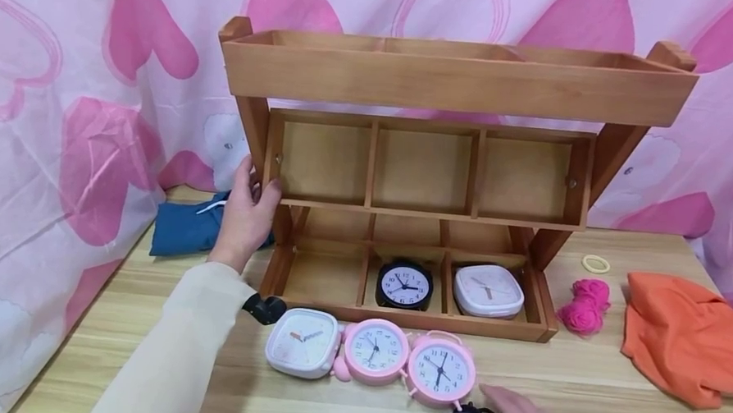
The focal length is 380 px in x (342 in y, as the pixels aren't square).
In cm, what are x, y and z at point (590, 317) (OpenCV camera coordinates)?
(32.3, 17.8, 55.1)

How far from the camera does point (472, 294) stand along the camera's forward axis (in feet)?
1.85

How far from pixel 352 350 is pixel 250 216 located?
0.24 m

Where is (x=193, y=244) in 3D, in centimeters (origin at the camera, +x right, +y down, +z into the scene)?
(-28.9, 7.0, 63.6)

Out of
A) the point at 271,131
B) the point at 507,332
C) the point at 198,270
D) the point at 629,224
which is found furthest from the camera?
the point at 629,224

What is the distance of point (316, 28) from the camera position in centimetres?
51.6

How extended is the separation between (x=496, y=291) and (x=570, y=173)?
214 mm

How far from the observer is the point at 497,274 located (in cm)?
59.8

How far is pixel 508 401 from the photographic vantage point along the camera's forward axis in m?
0.41

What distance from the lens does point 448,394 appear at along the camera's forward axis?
18.52 inches

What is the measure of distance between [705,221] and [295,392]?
0.79 metres

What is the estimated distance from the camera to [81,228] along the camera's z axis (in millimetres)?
535

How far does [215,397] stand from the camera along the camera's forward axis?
48.3 cm

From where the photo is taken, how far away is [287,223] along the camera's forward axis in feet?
2.02

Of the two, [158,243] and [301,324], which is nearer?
[301,324]

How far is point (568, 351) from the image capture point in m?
0.56

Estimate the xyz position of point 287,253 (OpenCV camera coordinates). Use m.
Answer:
(-0.128, 0.084, 0.614)

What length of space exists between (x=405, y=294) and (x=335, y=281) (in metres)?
0.12

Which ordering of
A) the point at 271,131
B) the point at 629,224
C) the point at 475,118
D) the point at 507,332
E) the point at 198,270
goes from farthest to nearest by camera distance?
the point at 629,224, the point at 475,118, the point at 507,332, the point at 271,131, the point at 198,270

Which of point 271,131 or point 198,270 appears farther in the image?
point 271,131

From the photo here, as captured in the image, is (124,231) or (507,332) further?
(124,231)

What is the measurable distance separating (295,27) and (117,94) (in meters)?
0.28

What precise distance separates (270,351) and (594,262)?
0.56 m
